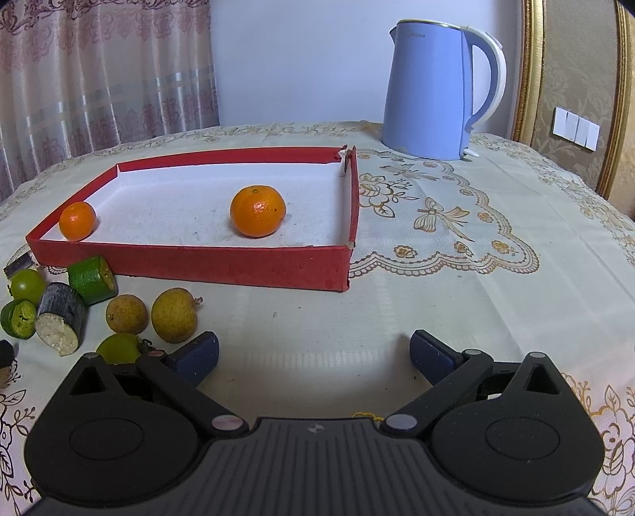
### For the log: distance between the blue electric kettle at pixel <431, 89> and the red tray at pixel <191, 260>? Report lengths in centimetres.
approx. 39.5cm

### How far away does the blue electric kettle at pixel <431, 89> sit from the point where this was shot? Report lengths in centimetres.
approx. 35.5cm

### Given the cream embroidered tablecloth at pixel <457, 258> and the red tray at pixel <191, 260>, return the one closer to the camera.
the red tray

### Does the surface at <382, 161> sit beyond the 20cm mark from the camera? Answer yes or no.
yes

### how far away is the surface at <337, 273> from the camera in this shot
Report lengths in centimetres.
approx. 17.2cm

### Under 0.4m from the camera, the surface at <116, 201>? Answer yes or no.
yes

